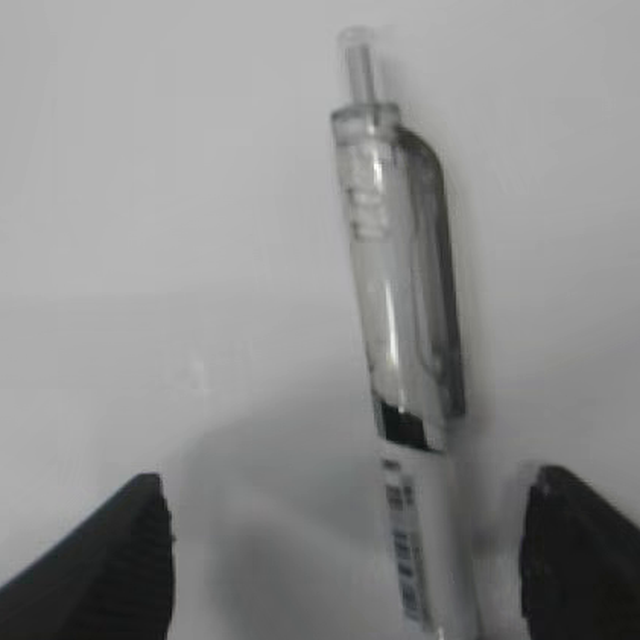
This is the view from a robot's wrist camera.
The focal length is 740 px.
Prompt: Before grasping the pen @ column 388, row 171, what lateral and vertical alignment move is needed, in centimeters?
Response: right 0.7 centimeters; up 4.9 centimeters

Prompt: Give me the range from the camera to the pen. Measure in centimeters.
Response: 11.3 centimeters

